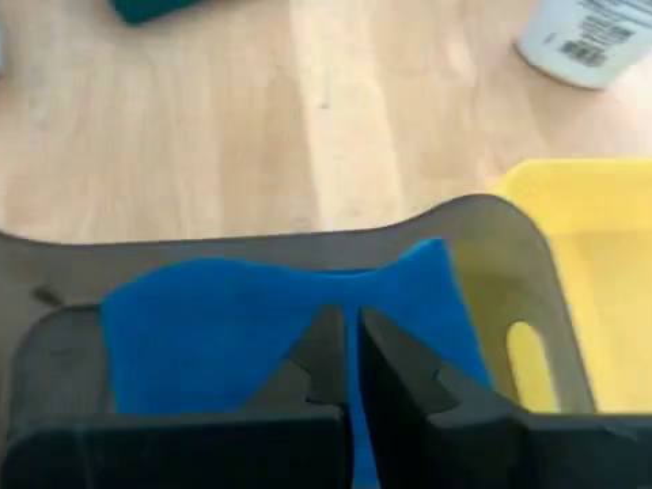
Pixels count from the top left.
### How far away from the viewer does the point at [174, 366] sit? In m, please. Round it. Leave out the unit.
0.11

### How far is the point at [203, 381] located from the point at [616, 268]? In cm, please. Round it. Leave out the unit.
23

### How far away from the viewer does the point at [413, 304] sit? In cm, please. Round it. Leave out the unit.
13

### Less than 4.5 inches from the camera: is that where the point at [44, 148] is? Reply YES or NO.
NO.

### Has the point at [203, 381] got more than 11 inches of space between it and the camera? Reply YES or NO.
NO.

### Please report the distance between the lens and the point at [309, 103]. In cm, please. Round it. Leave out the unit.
24

